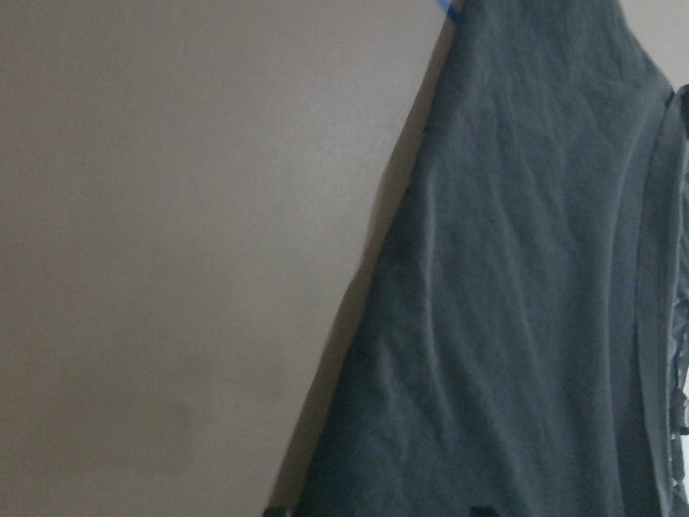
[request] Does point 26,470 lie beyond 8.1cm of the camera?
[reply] Yes.
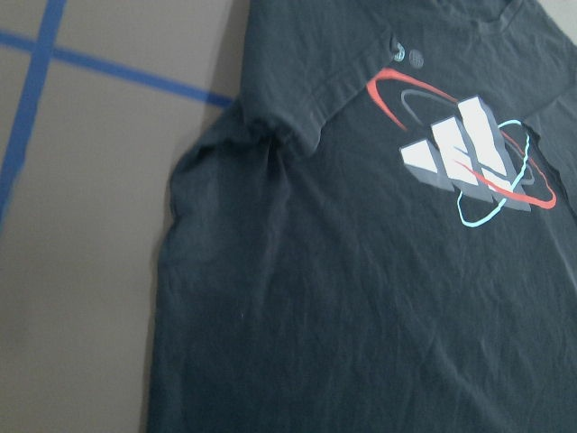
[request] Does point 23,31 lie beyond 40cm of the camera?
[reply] No.
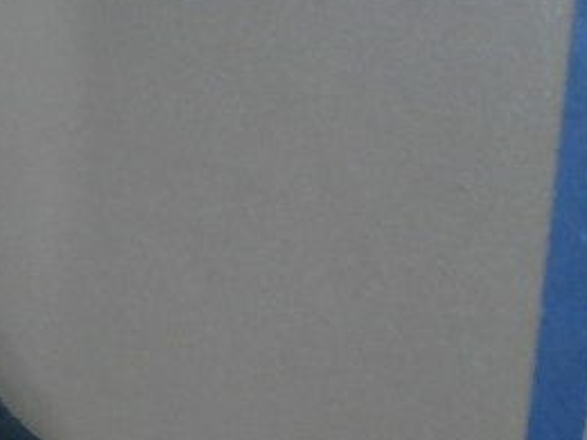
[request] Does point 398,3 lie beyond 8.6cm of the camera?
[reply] Yes.
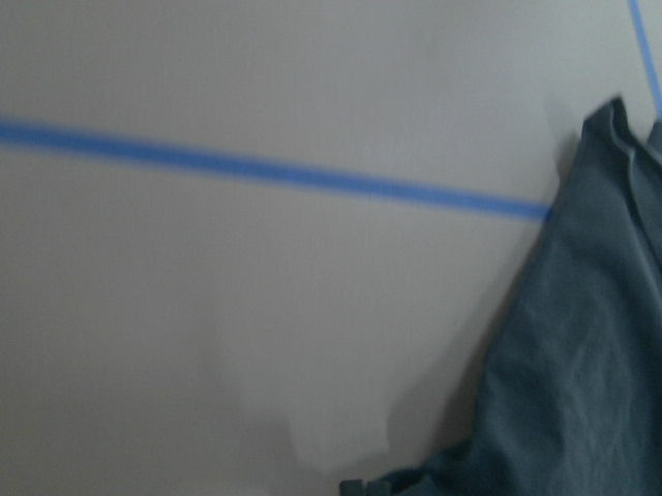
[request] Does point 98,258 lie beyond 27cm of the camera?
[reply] No.
